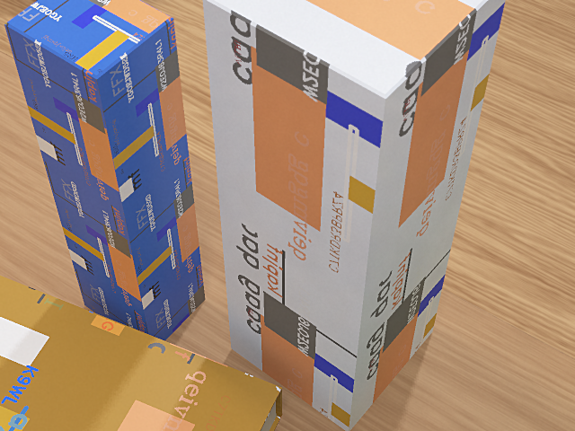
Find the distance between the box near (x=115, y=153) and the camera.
Close to 37.2 centimetres.
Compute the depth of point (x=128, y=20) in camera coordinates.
Somewhere near 35.7 centimetres.
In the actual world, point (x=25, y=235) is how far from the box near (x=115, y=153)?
It's about 17.5 centimetres.
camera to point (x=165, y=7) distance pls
Around 187.5 centimetres.
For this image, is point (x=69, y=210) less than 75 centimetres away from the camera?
yes
